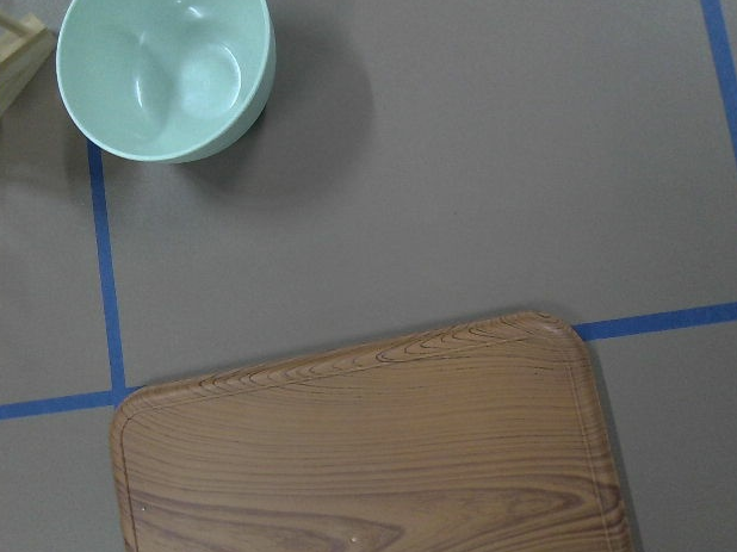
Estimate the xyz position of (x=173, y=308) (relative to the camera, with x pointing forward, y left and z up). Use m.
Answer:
(0.369, 0.129, -0.021)

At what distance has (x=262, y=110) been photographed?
0.368 meters

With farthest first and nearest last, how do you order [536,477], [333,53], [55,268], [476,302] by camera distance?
[55,268] > [333,53] > [476,302] > [536,477]

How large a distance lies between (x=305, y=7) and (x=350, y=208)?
5.47 inches

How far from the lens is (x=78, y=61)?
0.339 meters

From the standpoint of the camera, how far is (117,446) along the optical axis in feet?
1.170

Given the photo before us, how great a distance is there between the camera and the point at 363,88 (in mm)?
356

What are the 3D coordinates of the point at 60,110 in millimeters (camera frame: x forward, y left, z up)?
(397, 220, 119)

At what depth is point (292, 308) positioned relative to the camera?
13.92 inches

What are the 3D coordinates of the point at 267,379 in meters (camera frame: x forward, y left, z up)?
(0.340, 0.062, -0.063)

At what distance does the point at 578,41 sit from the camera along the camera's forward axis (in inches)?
13.12

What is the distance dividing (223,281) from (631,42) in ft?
0.955

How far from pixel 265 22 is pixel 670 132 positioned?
0.786 feet

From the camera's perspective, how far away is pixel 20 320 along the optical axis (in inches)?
15.38

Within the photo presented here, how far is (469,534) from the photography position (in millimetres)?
308

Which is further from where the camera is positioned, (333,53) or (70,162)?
(70,162)

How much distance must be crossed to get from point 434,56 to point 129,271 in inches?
9.69

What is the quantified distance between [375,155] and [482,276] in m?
0.102

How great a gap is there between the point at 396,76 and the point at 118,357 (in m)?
0.260

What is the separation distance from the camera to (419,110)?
349 millimetres

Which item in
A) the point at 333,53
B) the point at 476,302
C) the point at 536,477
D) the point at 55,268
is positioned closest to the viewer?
the point at 536,477

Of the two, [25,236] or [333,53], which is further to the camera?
[25,236]

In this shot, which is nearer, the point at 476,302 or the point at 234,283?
the point at 476,302
